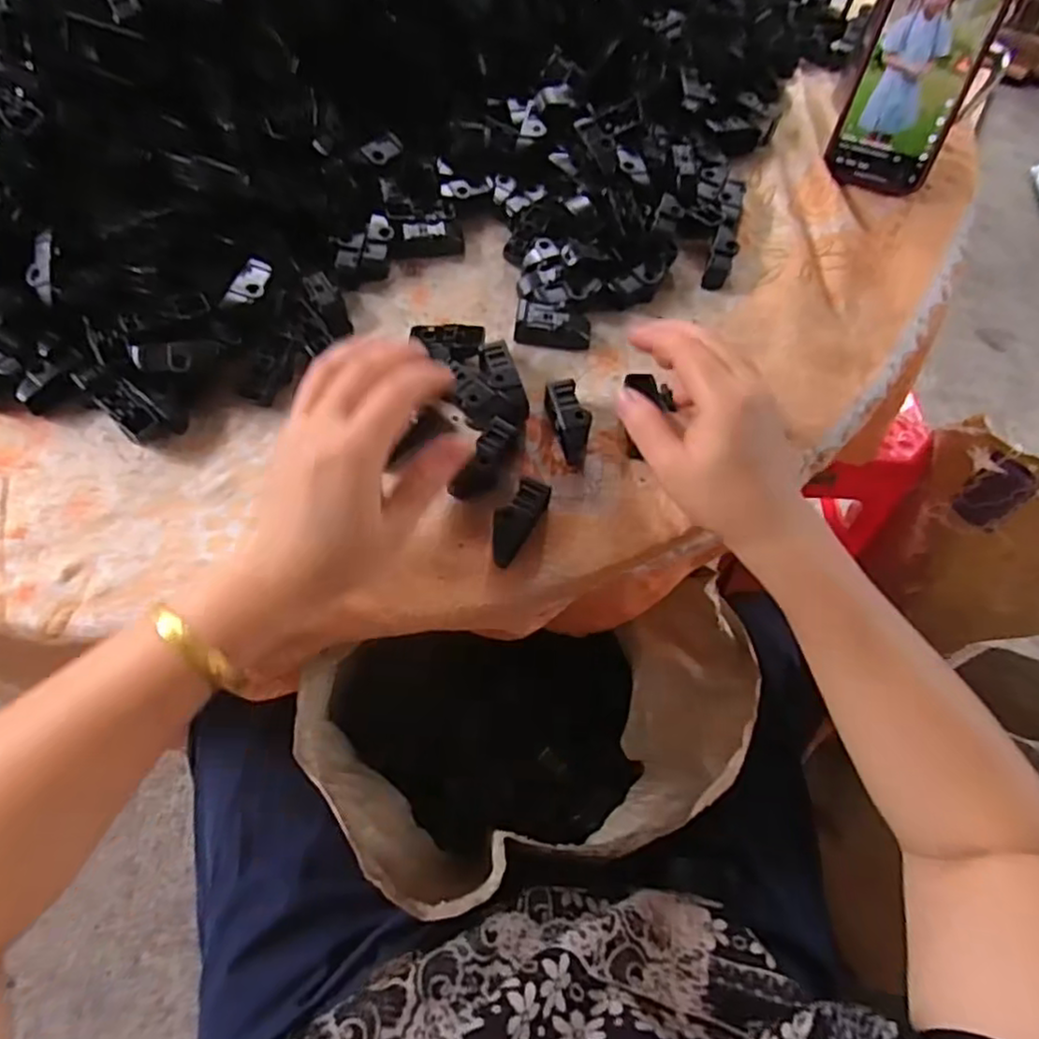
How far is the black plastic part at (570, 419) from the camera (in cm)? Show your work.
Edges: (547, 384), (583, 468)
Physical span: about 5.3 cm
Span in the image = sqrt((583 - 547)^2 + (468 - 384)^2) = 91 px
Focal length: about 660 px
Depth = focal length * physical span / span in the image = 660 * 5.3 / 91 = 38.4 cm
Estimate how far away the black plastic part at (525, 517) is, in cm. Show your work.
Edges: (548, 484), (493, 563)
Physical span: about 5.2 cm
Span in the image = sqrt((548 - 493)^2 + (563 - 484)^2) = 96 px
Depth = focal length * physical span / span in the image = 660 * 5.2 / 96 = 35.8 cm
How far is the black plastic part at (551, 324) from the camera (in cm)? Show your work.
Edges: (514, 321), (591, 335)
Physical span: about 5.0 cm
Span in the image = sqrt((591 - 514)^2 + (335 - 321)^2) = 78 px
Depth = focal length * physical span / span in the image = 660 * 5.0 / 78 = 42.3 cm
